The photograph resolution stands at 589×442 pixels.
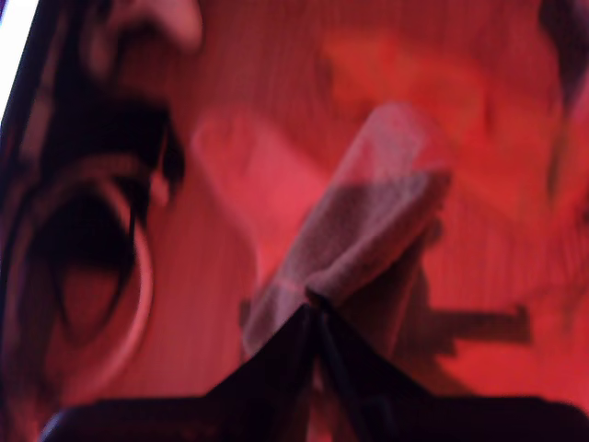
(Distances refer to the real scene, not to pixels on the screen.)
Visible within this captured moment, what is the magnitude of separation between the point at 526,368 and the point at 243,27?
0.35 m

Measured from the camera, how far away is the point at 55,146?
1.407ft

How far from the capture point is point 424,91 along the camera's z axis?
0.991ft

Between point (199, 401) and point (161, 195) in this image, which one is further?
point (161, 195)

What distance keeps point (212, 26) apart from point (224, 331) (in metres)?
0.28

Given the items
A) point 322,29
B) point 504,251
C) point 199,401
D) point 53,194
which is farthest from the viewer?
point 53,194

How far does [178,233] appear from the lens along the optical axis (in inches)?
14.43

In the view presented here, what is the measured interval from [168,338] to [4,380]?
16.7 cm

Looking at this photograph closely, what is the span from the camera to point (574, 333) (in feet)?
0.82

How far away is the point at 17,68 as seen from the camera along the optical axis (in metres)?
0.46

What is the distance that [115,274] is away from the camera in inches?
15.07

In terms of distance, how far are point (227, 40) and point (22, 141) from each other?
0.24 metres

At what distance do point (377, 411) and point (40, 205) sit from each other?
458mm

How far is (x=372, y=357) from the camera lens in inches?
3.71

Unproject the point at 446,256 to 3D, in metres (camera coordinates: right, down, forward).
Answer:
(0.098, 0.020, 0.281)

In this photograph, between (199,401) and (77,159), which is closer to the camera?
(199,401)

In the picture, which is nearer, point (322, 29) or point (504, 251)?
point (504, 251)

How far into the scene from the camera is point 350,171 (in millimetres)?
153

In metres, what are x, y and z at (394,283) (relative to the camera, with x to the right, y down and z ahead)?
(0.032, 0.019, 0.142)

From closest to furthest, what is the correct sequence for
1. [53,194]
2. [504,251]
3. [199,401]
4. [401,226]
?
[199,401] < [401,226] < [504,251] < [53,194]

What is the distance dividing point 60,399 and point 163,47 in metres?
0.34

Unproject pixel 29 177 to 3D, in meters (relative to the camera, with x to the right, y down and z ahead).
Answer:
(-0.277, -0.050, 0.428)

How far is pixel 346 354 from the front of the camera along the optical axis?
0.10m
